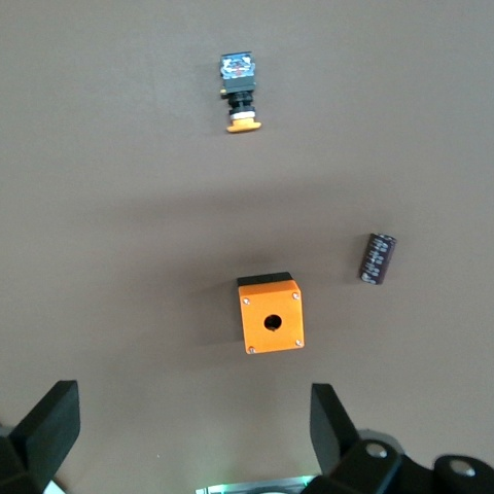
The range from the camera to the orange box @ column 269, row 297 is 470 millimeters.
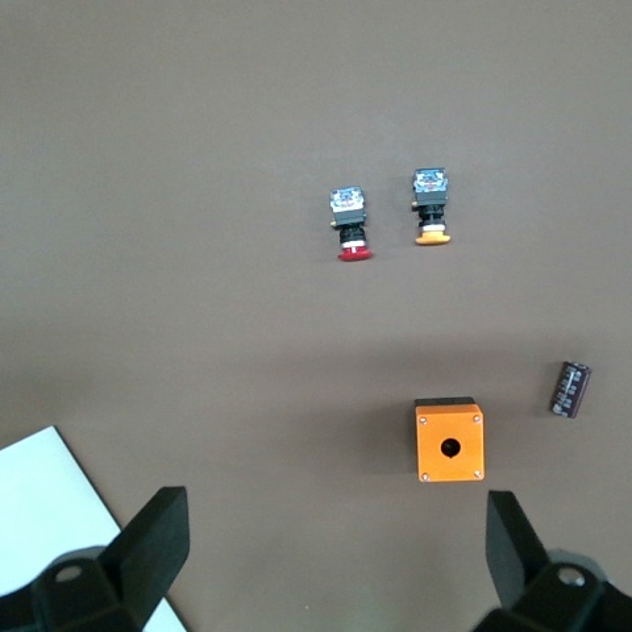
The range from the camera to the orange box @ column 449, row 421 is 556 millimeters.
